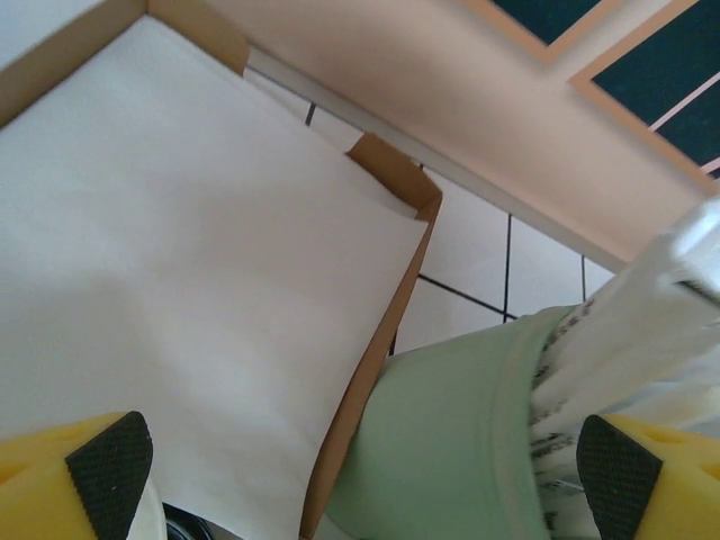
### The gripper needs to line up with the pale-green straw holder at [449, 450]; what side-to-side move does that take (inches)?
Right 1.2 in.

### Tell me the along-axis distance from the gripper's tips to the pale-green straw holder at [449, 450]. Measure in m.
0.039 m.

